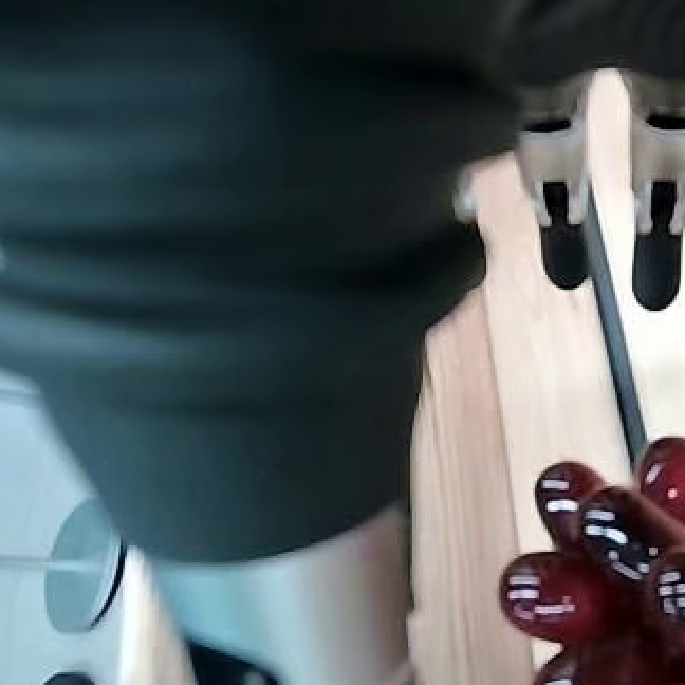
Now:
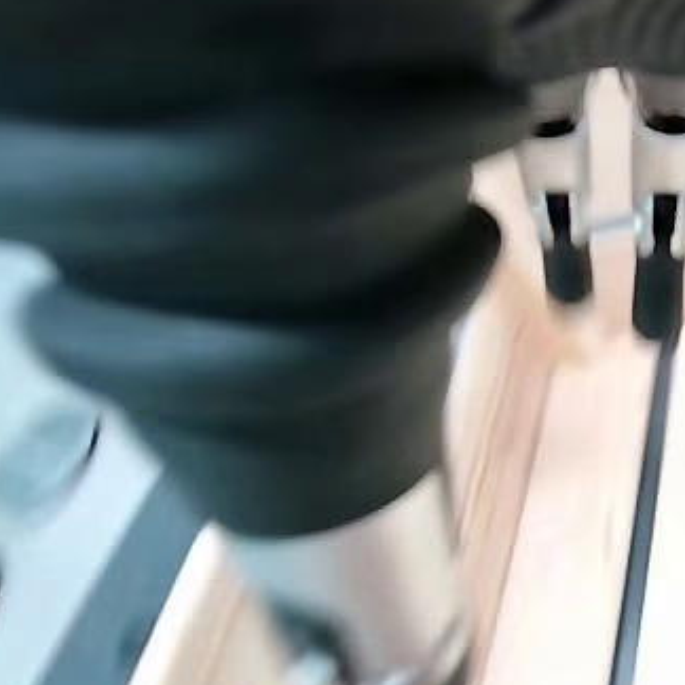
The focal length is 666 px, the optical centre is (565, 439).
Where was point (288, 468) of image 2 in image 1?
on the gripper
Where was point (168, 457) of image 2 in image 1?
on the gripper
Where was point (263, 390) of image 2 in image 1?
on the gripper
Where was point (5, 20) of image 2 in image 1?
on the gripper
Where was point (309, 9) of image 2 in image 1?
on the gripper
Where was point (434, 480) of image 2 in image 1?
on the gripper
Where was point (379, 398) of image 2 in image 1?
on the gripper
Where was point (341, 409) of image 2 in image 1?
on the gripper
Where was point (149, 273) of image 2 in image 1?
on the gripper
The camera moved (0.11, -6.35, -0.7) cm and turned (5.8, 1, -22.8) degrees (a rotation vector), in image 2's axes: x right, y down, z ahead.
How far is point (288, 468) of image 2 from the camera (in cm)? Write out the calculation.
In image 1: it moves with the camera, so can't triangulate
Estimated depth ~ 6.4 cm
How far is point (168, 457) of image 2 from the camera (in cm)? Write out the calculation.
In image 1: it moves with the camera, so can't triangulate
Estimated depth ~ 6.3 cm
